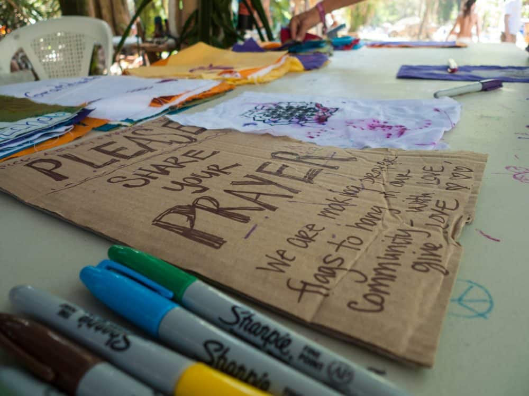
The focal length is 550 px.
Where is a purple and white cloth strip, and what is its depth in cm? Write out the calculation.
Position in the image: (335, 119)
Edge pixels: (170, 115), (454, 125)
Apparent size = √((454 - 170)² + (125 - 115)²) = 284 px
Physical size ≈ 29.5 cm
Distance from the camera = focal length · physical size / apparent size = 550 · 29.5 / 284 = 57.1 cm
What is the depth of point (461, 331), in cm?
31.7
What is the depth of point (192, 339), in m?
0.298
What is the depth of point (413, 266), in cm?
34.2
